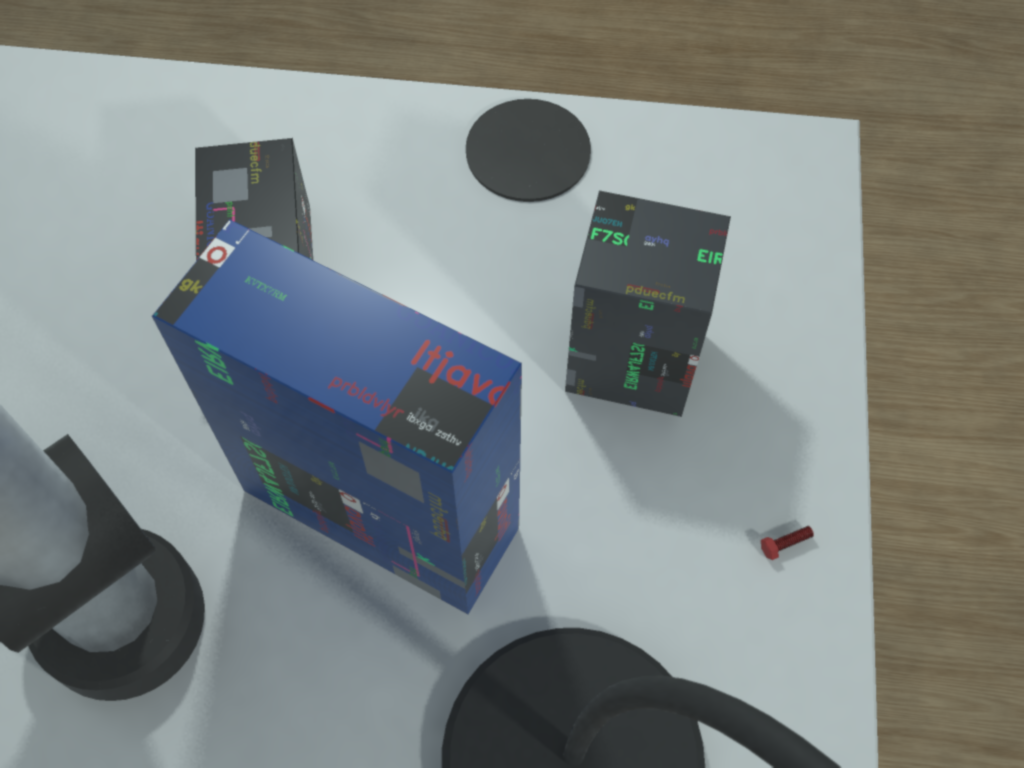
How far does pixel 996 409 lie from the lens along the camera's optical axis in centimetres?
159.5

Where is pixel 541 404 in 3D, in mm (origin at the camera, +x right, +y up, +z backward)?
(19, -13, -766)

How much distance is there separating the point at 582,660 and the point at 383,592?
0.416 feet

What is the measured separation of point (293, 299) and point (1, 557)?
0.168 metres

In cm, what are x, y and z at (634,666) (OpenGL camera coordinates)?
(6.9, -16.0, -67.0)

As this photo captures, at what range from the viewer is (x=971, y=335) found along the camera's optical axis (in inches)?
64.86

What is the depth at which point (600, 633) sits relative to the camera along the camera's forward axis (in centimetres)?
68.2

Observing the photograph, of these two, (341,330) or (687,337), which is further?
(687,337)

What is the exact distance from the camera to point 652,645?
27.32 inches

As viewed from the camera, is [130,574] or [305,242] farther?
[305,242]

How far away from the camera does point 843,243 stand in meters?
0.824

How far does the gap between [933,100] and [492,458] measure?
4.959ft

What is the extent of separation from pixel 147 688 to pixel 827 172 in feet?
1.877

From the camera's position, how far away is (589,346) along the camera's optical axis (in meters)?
0.710

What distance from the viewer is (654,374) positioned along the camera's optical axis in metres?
0.721

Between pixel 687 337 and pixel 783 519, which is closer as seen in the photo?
pixel 687 337

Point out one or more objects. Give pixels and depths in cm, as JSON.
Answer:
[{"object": "box", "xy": [643, 301], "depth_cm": 65.2}, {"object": "coaster", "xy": [528, 150], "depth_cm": 85.6}]

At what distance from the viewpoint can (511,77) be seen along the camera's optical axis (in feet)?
6.105
